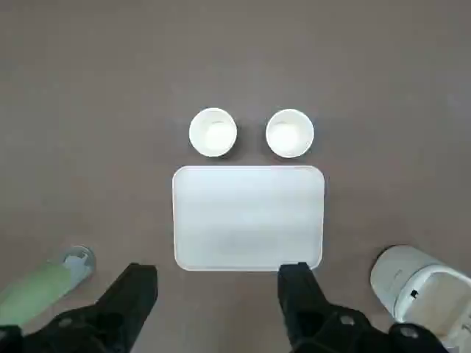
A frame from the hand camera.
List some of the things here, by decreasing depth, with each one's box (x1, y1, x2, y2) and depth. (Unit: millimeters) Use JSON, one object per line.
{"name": "white rectangular tray", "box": [173, 166, 325, 271], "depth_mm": 586}
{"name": "white cup", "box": [189, 107, 237, 157], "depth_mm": 516}
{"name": "white cup", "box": [266, 109, 314, 158], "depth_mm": 504}
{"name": "white plastic container", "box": [370, 246, 471, 349], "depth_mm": 464}

